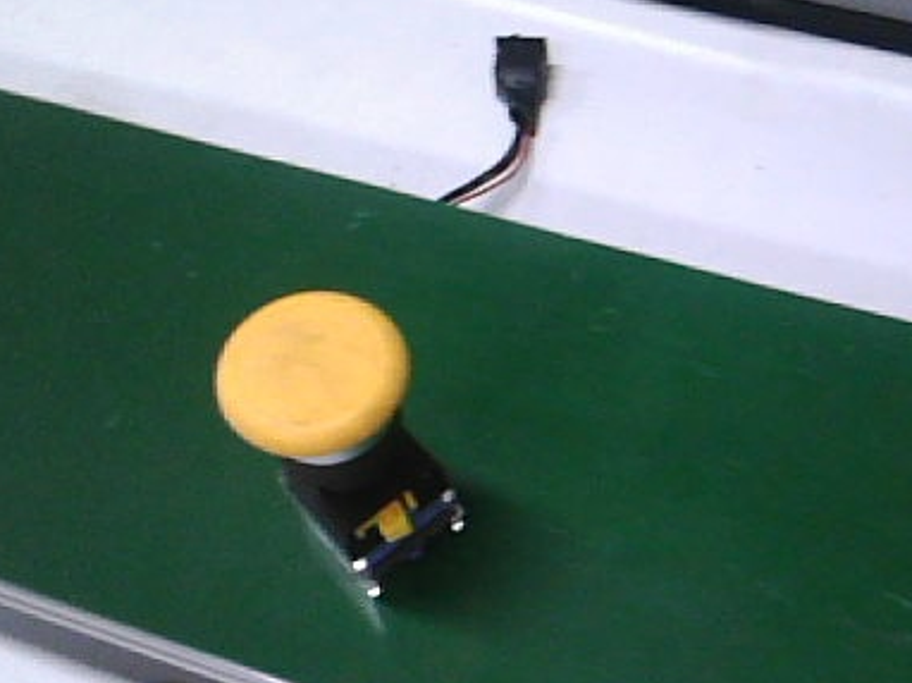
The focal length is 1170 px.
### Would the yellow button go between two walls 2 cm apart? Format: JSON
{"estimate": false}

